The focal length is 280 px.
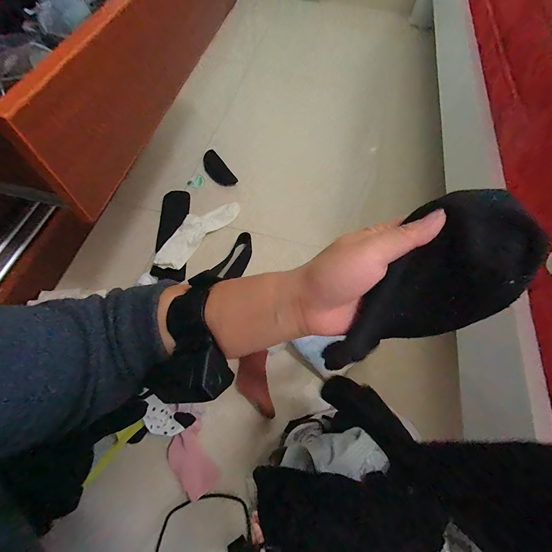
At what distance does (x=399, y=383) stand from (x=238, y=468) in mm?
355

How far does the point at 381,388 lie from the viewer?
570 millimetres

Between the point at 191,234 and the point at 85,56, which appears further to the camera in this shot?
the point at 191,234

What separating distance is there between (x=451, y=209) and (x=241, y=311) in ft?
0.512

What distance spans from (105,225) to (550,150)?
99.5 centimetres

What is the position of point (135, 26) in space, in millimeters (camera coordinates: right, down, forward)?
(-204, -363, 405)

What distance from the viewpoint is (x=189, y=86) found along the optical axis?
1.076m

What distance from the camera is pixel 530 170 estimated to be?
44.4 centimetres

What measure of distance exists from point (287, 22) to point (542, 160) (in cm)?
170.6

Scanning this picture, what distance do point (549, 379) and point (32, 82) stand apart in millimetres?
671

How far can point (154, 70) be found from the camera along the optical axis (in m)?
0.463

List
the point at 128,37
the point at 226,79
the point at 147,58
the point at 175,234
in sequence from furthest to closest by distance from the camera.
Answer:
1. the point at 226,79
2. the point at 175,234
3. the point at 147,58
4. the point at 128,37

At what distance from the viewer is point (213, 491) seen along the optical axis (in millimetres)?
519

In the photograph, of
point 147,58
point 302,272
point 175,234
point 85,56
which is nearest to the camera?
point 302,272

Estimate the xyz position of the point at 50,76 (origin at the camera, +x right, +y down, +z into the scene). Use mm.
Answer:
(-245, -217, 302)

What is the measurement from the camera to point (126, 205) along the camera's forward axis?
2.673 feet

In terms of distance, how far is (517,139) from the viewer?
493mm

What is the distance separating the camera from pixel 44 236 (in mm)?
655

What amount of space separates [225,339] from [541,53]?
0.727 meters

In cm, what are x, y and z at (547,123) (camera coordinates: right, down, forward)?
(43.1, -24.2, 44.2)

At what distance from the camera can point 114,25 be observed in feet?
1.221

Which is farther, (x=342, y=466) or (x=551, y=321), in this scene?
(x=342, y=466)
